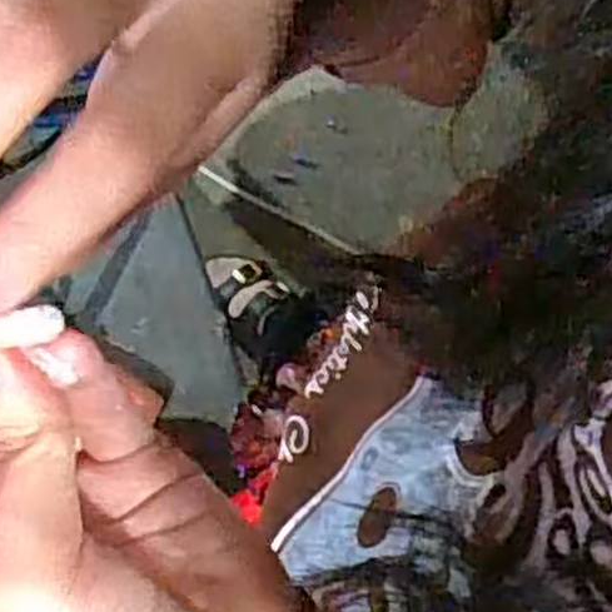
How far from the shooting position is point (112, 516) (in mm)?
234

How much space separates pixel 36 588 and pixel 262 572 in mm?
57

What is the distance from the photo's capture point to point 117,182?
7.10 inches

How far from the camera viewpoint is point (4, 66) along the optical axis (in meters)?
0.166

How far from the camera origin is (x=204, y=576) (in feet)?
0.736

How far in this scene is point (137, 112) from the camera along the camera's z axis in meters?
0.181

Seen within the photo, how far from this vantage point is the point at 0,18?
16.6 cm

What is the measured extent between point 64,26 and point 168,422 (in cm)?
37.8

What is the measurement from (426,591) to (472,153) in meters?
0.133

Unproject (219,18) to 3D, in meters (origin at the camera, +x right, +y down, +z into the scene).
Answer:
(-0.016, -0.052, 0.187)

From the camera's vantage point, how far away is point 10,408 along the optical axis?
19.5 cm

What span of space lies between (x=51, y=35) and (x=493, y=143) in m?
0.177

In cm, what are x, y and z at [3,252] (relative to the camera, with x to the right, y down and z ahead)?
(-5.5, -0.9, 17.9)

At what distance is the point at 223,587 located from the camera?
0.723 ft

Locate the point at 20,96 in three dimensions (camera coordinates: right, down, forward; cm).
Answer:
(-4.8, -3.5, 16.8)

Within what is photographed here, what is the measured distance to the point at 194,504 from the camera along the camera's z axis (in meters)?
0.235
